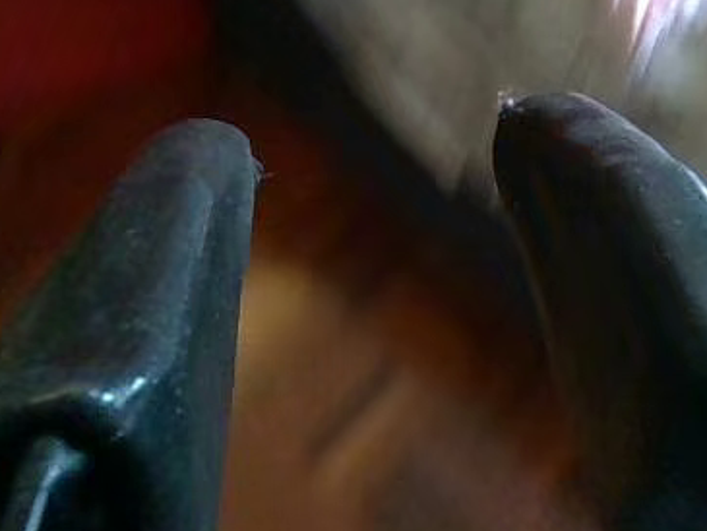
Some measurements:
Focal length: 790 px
the surface at <310, 247> distance to camera - 0.855 m
the surface at <487, 74> camera depth - 0.524 m
sensor-to-surface at <128, 74> distance - 0.820 m
d(the surface at <82, 429>, the surface at <382, 12>) - 0.527 m
the surface at <82, 429> distance from lens - 0.068 m
